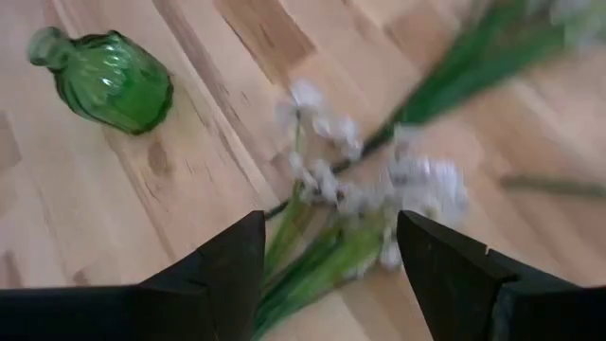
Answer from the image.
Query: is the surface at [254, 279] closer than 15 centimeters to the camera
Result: Yes.
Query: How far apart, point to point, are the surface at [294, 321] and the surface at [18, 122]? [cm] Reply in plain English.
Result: A straight line from the surface at [294, 321] to the surface at [18, 122] would be 31.5 centimeters long.
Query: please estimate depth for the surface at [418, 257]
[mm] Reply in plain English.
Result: The z-distance from the camera to the surface at [418, 257] is 90 millimeters.
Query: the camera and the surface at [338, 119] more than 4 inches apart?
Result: Yes.
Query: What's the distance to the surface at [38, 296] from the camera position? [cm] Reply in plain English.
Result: From the lens, the surface at [38, 296] is about 3.4 centimeters away.
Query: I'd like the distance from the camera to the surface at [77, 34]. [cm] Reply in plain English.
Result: Relative to the camera, the surface at [77, 34] sits at a depth of 29.4 centimeters.
